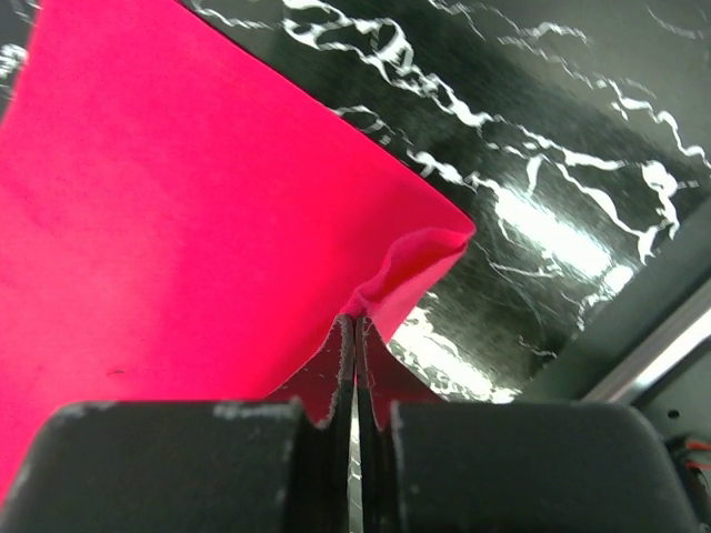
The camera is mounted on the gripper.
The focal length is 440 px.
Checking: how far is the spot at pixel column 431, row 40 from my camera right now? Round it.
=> 24 centimetres
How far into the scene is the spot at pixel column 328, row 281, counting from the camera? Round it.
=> 30 centimetres
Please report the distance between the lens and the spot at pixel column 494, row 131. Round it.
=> 25 centimetres
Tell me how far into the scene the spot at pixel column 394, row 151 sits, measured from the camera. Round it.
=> 26 centimetres
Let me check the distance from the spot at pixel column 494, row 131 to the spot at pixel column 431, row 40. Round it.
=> 6 centimetres
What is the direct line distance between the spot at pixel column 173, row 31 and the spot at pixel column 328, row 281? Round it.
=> 19 centimetres
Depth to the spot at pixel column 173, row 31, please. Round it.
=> 27 centimetres
